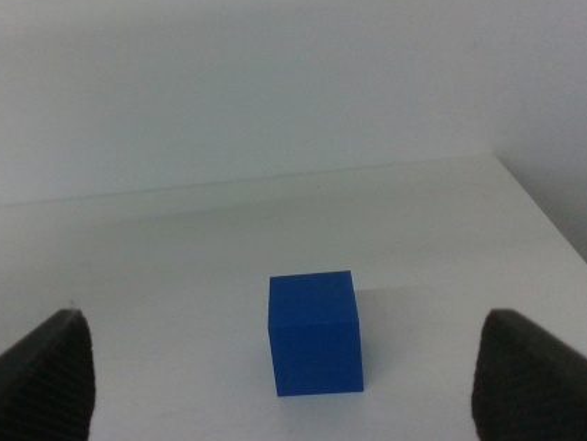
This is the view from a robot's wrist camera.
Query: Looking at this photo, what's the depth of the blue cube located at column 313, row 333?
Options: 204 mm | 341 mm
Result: 341 mm
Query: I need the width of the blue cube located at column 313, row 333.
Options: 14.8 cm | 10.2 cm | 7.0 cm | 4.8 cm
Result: 4.8 cm
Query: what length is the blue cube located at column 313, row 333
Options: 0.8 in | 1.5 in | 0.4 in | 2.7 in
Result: 2.7 in
